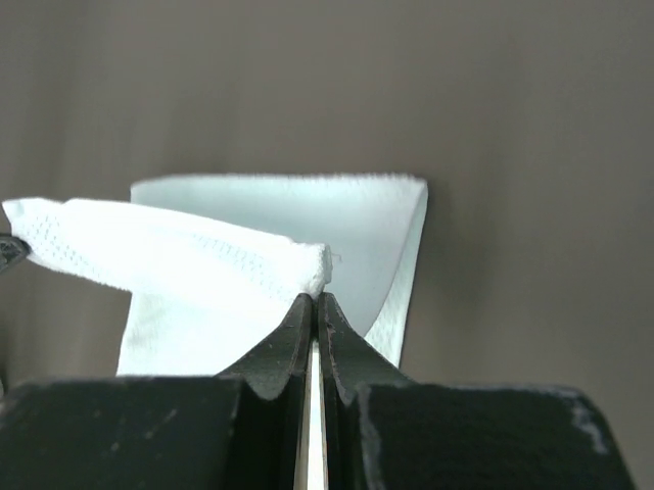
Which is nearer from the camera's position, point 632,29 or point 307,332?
point 307,332

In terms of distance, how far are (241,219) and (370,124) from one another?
0.112 metres

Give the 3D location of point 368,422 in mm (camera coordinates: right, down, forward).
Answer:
(3, 14, 32)

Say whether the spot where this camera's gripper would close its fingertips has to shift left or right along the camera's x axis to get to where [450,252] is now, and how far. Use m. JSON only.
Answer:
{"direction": "right", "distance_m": 0.072}

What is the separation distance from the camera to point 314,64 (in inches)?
11.05

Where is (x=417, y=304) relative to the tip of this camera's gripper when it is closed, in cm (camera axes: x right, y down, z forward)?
(5.5, 1.2, 7.7)

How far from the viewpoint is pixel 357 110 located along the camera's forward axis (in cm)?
26.0

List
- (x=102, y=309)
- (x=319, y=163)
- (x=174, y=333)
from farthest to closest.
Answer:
(x=102, y=309) > (x=174, y=333) > (x=319, y=163)

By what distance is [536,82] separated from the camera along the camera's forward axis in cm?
21.1

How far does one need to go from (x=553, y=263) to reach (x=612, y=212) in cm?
3.5

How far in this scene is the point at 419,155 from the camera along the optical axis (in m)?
0.236

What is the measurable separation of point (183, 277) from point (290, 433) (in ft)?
0.536

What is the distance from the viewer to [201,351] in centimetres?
29.0

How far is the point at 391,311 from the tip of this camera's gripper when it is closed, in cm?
9.2

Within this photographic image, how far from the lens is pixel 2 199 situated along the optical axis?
476 millimetres

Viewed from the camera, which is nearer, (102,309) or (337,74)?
(337,74)

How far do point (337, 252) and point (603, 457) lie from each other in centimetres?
21.2

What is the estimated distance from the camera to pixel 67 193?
1.341ft

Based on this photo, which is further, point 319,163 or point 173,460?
point 319,163

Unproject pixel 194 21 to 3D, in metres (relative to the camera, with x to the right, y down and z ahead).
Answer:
(-0.116, -0.199, 0.349)

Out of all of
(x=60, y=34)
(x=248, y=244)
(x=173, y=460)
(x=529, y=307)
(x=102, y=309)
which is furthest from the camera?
(x=60, y=34)

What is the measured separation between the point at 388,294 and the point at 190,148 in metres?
0.209

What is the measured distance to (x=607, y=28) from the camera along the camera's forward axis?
198 millimetres

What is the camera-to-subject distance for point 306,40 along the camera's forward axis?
11.29 inches

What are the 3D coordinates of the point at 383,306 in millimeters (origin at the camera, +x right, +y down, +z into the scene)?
(33, 34, 230)

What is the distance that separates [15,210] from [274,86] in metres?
0.187

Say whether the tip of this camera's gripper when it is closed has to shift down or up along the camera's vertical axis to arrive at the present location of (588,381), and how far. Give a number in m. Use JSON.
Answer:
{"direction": "down", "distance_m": 0.042}
